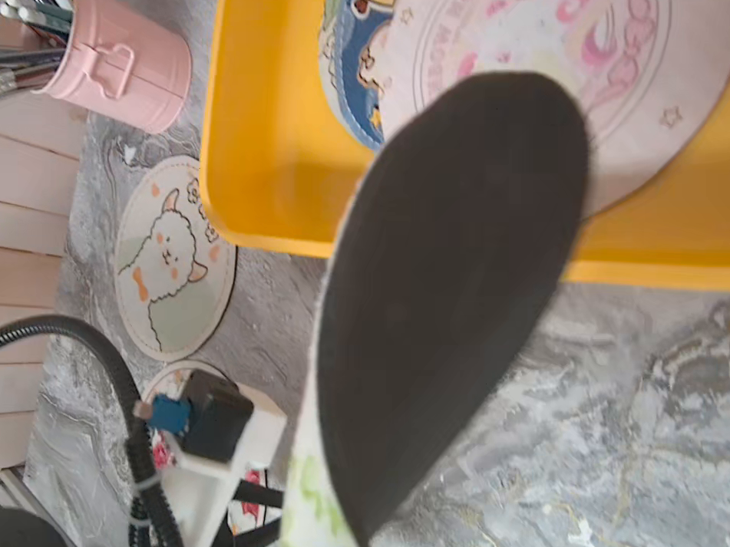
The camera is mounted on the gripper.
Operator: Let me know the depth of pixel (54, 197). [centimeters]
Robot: approximately 59 cm
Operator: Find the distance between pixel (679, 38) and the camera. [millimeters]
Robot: approximately 261 mm
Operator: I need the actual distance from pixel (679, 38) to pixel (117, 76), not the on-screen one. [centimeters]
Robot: approximately 39 cm
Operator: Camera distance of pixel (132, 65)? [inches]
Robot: approximately 17 in
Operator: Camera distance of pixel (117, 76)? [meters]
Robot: approximately 0.42 m
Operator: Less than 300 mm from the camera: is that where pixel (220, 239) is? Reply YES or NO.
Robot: NO
